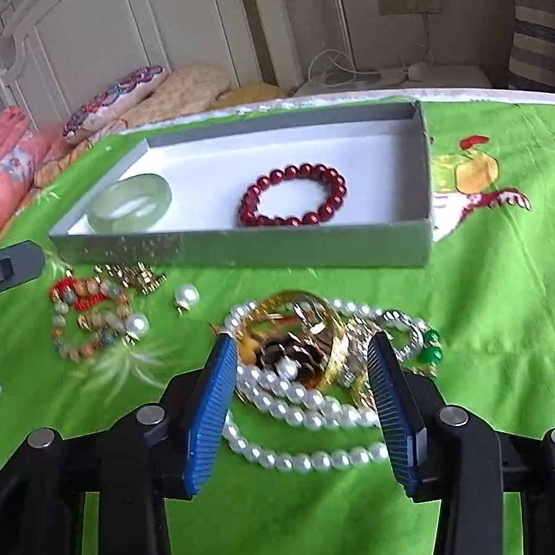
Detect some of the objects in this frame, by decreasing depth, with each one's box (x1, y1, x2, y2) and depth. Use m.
1. pillow: [210, 83, 287, 109]; 1.010 m
2. pillow: [99, 68, 229, 138]; 0.974 m
3. pillow: [62, 65, 169, 145]; 0.916 m
4. green jade bangle: [87, 174, 172, 235]; 0.321 m
5. gray box: [49, 101, 432, 267]; 0.300 m
6. red bead bracelet: [238, 163, 347, 227]; 0.261 m
7. colorful beaded bracelet: [50, 276, 149, 362]; 0.236 m
8. pearl earring: [174, 284, 200, 314]; 0.209 m
9. gold bangle: [230, 290, 349, 391]; 0.153 m
10. white pearl necklace: [222, 298, 429, 474]; 0.143 m

